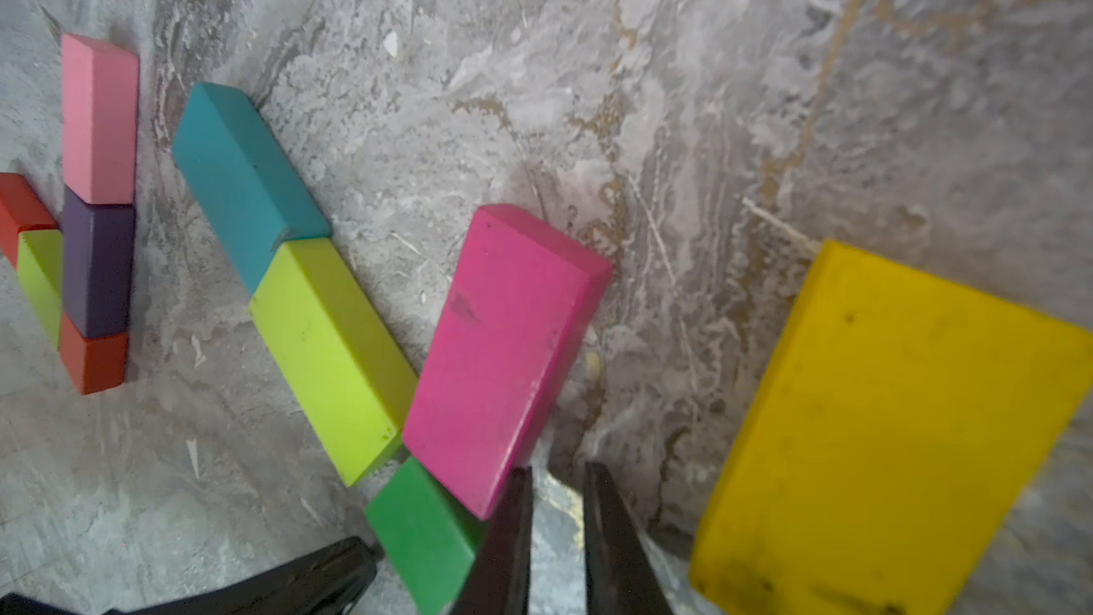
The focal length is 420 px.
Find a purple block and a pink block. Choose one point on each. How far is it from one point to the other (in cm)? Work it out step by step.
Purple block: at (98, 261), depth ≈ 18.8 cm
Pink block: at (99, 117), depth ≈ 17.2 cm
Gap across the image ≈ 5.8 cm
Depth gap = 18.8 − 17.2 = 1.6 cm
Distance = √(gap across the image² + depth gap²) = √(5.8² + 1.6²) = 6.0 cm
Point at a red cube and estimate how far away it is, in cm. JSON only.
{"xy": [93, 360], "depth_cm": 20.2}
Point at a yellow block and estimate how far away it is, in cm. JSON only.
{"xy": [885, 441], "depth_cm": 6.0}
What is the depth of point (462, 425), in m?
0.10
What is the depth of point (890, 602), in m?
0.06
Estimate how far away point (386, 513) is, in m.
0.11
